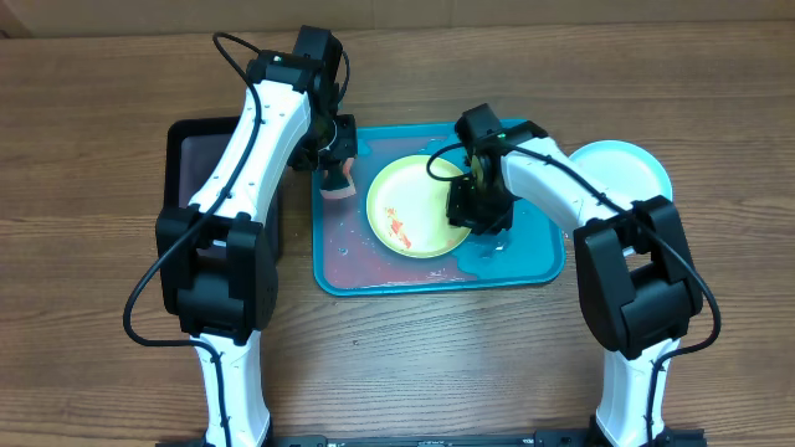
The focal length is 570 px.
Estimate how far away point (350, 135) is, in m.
0.788
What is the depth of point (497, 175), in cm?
70.3
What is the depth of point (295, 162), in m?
0.787
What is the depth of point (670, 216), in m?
0.507
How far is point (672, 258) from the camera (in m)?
0.511
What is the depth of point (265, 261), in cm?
52.0
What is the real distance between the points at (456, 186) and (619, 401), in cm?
37.8
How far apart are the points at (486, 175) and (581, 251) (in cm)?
21.6
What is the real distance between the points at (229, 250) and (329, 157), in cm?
31.7
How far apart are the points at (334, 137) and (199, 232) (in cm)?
28.4
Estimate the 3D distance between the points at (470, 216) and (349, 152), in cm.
20.4
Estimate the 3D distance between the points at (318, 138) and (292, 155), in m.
0.073
